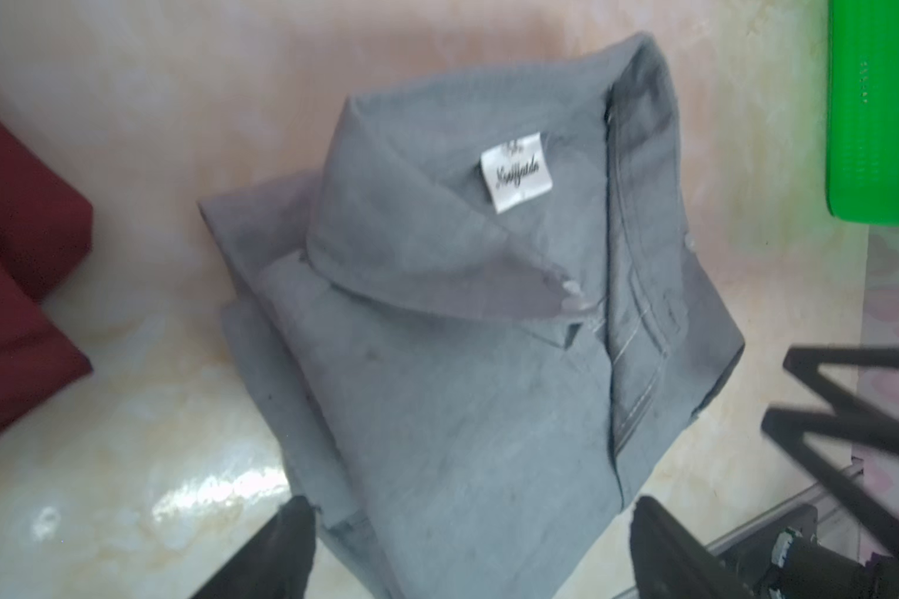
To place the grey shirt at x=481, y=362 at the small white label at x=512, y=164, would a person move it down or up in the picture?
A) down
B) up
B) up
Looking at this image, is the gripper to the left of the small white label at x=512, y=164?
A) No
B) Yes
B) Yes
